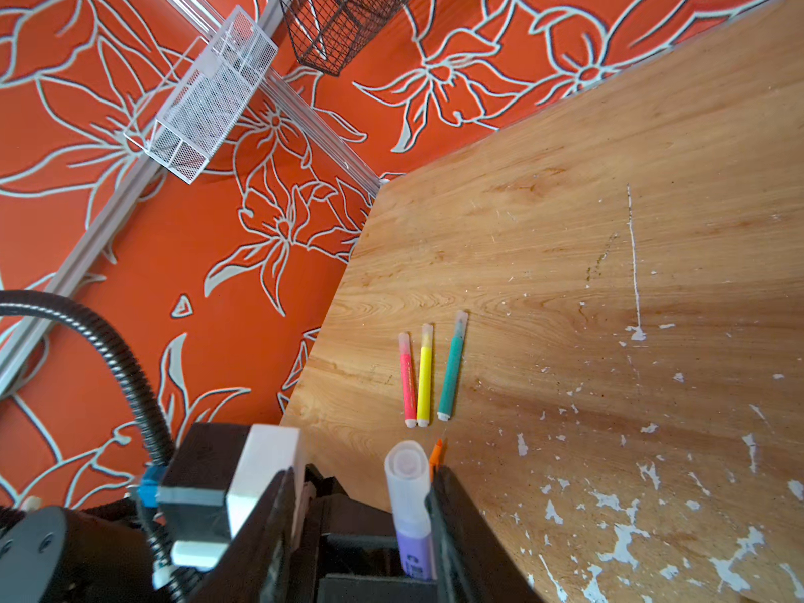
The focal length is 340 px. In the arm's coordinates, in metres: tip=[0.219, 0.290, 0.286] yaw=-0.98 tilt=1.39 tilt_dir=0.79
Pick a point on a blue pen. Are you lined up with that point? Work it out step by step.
Blue pen: pixel (446, 403)
Where the gripper would land if lowered straight down: (667, 598)
Gap right in the picture ≈ -0.122 m
Gap up in the picture ≈ 0.178 m
Picture right, in the arm's axes = (cos(yaw), sin(yaw)) = (cos(-0.98), sin(-0.98)) = (0.557, -0.830)
Picture up, in the arm's axes = (-sin(yaw), cos(yaw)) = (0.830, 0.557)
Move = gap right × picture right + gap up × picture up = -0.122 × (0.557, -0.830) + 0.178 × (0.830, 0.557) = (0.080, 0.200) m
New position = tip + move = (0.219, 0.290) + (0.080, 0.200) = (0.299, 0.490) m
Length of the move = √(0.080² + 0.200²) = 0.215 m
Lined up (within 0.02 m)? 0.215 ≥ 0.02, so no
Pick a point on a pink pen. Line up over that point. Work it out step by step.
Pink pen: pixel (402, 337)
Where the gripper would land if lowered straight down: (667, 598)
Gap right in the picture ≈ -0.174 m
Gap up in the picture ≈ 0.303 m
Picture right, in the arm's axes = (cos(yaw), sin(yaw)) = (cos(-0.98), sin(-0.98)) = (0.557, -0.830)
Picture up, in the arm's axes = (-sin(yaw), cos(yaw)) = (0.830, 0.557)
Move = gap right × picture right + gap up × picture up = -0.174 × (0.557, -0.830) + 0.303 × (0.830, 0.557) = (0.155, 0.313) m
New position = tip + move = (0.219, 0.290) + (0.155, 0.313) = (0.374, 0.603) m
Length of the move = √(0.155² + 0.313²) = 0.349 m
Lined up to begin with (within 0.02 m)? 0.349 ≥ 0.02, so no
